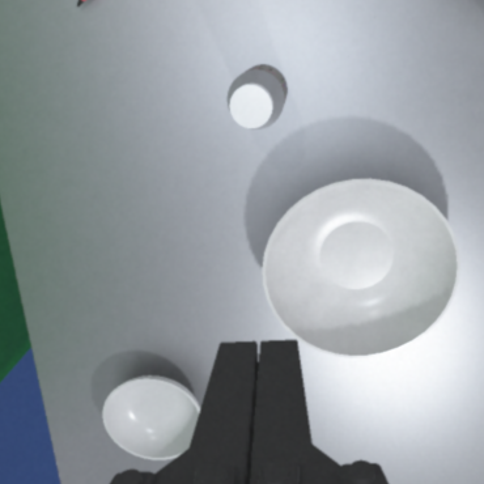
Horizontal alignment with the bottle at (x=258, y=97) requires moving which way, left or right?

left

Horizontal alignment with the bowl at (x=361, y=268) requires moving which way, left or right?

right

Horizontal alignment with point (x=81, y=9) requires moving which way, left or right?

left

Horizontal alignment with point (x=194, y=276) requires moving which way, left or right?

left

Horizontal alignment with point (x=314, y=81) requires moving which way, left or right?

right

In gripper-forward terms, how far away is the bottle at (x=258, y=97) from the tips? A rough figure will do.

around 11 in

